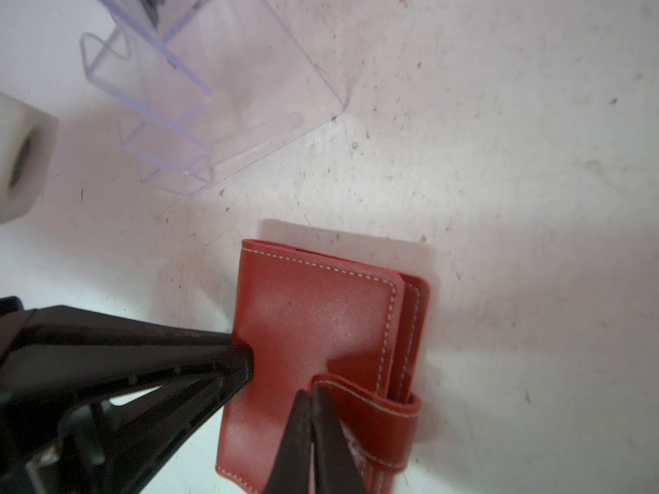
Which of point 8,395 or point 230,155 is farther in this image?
point 230,155

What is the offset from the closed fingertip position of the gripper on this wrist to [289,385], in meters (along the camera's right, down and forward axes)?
(-0.008, 0.003, 0.018)

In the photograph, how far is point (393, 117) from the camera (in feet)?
0.36

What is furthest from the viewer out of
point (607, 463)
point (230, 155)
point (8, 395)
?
point (230, 155)

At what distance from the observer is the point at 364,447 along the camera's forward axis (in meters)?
0.10

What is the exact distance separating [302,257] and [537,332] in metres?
0.08

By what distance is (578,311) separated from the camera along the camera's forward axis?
0.09 meters

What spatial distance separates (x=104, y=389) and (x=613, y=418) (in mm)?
153

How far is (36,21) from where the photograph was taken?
9.01 inches

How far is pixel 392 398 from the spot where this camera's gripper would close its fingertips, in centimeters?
3.2

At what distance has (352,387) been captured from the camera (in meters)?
0.10

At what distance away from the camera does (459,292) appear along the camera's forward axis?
0.333 feet

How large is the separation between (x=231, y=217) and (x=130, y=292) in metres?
0.10

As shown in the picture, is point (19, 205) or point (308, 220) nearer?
point (19, 205)

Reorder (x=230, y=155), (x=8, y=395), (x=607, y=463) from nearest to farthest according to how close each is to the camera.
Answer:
(x=8, y=395), (x=607, y=463), (x=230, y=155)

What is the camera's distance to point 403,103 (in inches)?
4.21

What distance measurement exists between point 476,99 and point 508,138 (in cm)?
1.7

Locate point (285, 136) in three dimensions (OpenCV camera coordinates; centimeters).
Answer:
(-2.1, -4.8, 12.7)

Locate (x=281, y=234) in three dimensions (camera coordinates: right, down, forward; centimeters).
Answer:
(-2.3, -0.6, 12.9)

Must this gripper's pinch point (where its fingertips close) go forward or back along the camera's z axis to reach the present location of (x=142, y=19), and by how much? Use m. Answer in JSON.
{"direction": "back", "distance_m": 0.034}

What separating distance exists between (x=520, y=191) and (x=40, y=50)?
14.82 inches

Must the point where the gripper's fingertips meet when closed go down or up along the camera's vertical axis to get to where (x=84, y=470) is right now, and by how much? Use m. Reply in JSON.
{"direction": "down", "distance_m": 0.020}

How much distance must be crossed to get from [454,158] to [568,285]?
0.165ft

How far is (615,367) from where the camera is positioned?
87 millimetres

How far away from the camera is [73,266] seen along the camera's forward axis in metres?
0.20

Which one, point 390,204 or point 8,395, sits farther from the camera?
point 390,204

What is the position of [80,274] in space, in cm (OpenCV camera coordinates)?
(-19.4, 2.0, 20.1)
